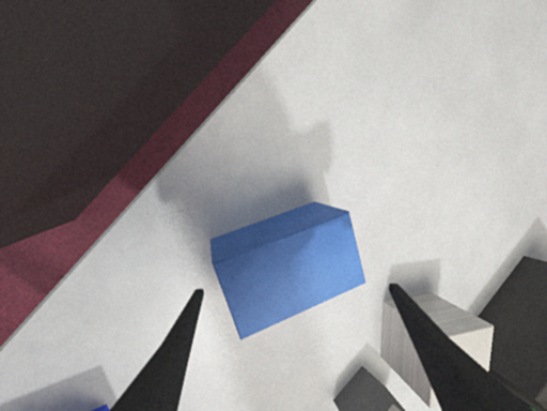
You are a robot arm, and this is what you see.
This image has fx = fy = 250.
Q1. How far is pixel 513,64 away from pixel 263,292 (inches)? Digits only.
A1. 11.5

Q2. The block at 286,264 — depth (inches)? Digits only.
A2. 5.5

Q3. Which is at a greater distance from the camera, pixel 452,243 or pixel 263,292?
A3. pixel 452,243

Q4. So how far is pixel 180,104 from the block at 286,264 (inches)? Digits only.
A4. 38.5

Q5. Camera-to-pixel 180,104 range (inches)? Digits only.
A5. 37.5

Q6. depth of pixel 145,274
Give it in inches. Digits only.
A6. 6.6

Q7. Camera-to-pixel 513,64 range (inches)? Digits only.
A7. 8.9

